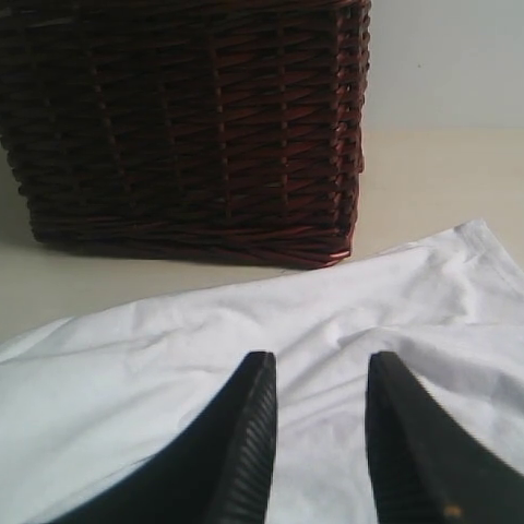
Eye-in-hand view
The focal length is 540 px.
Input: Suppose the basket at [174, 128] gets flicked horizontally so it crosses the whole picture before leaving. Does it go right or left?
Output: Right
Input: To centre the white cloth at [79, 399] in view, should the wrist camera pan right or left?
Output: Left
